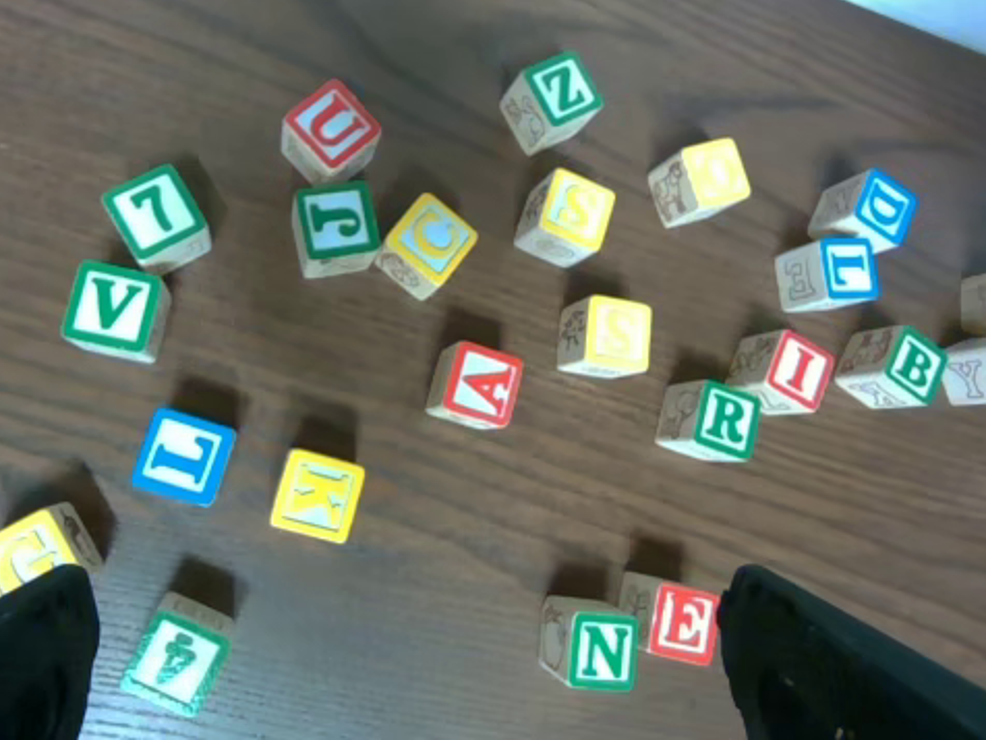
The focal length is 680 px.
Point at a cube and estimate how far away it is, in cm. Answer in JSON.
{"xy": [699, 179], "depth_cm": 30.9}
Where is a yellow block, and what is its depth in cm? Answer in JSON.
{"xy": [322, 481], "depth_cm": 25.8}
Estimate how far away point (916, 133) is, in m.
0.378
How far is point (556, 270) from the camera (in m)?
0.322
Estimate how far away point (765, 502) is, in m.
0.331
